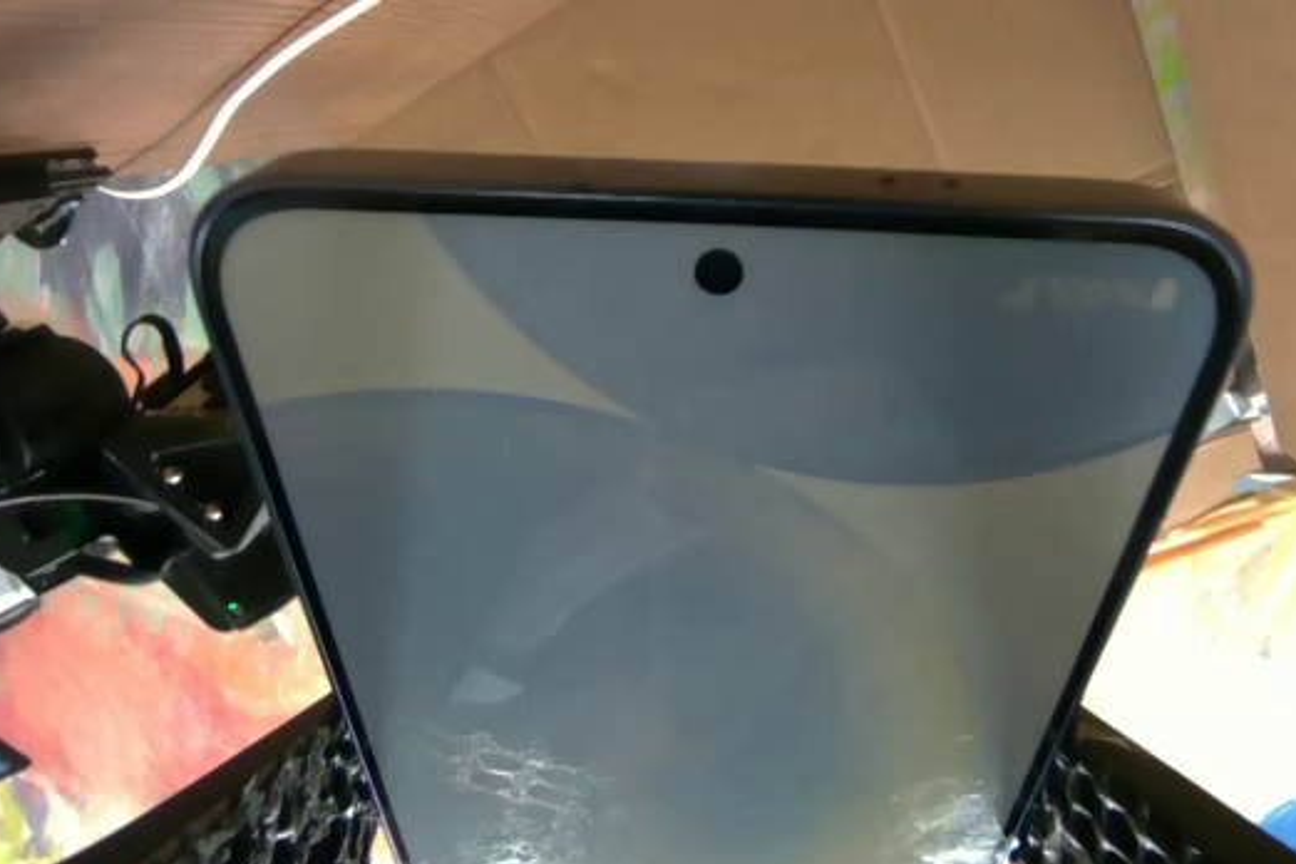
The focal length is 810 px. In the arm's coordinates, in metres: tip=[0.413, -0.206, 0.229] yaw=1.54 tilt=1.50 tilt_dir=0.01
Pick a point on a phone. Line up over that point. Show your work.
Phone: at (723, 435)
Spot straight below the gripper: (709, 733)
Gap right in the image ≈ 0.022 m
Gap up in the image ≈ 0.015 m
Image right, in the arm's axes = (cos(yaw), sin(yaw)) = (cos(1.54), sin(1.54)) = (0.031, 1.000)
Image up, in the arm's axes = (-sin(yaw), cos(yaw)) = (-1.000, 0.031)
Move = gap right * image right + gap up * image up = 0.022 * (0.031, 1.000) + 0.015 * (-1.000, 0.031) = (-0.014, 0.022) m
Goal = tip + move = (0.413, -0.206) + (-0.014, 0.022) = (0.399, -0.184) m
Distance to move = sqrt((-0.014)^2 + 0.022^2) = 0.026 m
Already lined up (within 0.02 m)? 0.026 >= 0.02, so no
